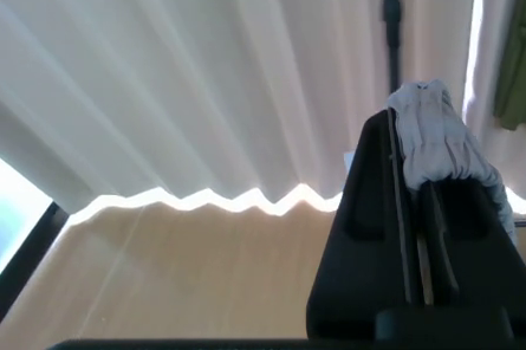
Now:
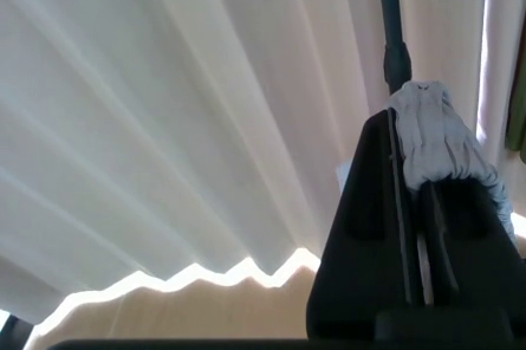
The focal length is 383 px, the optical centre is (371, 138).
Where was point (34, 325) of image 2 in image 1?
[70, 215]
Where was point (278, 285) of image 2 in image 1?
[279, 214]
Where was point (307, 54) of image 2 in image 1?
[327, 1]
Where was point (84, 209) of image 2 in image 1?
[123, 119]
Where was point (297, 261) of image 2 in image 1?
[298, 195]
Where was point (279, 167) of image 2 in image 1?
[292, 102]
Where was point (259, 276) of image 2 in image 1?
[263, 204]
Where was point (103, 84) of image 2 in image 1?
[156, 4]
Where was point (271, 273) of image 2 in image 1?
[274, 202]
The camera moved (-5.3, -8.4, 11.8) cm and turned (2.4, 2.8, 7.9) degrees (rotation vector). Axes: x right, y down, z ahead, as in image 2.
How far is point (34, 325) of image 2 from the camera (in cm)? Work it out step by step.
In image 1: (70, 215)
Lens distortion: too large to triangulate
Estimated depth ≈ 118.6 cm
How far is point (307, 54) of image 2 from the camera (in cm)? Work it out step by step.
In image 1: (327, 1)
Lens distortion: small
Corrected for the turn = (327, 1) rotated by (-2.4, -2.8, -7.9) degrees = (291, 26)
Shift in y = 26 − 54 = -28 px
Pixels from centre = 26 − 138 = -112 px
Depth = (focal length × move down − pixels from centre × move ahead) / shift = (383 × (-8.4) − (-112) × 11.8) / (-28) = (-3217.2 − (-1321.6)) / (-28) = -1895.6 / (-28) = 67.7 cm
